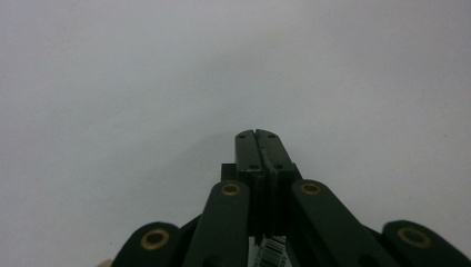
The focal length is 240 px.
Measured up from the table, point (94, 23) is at 0 cm.
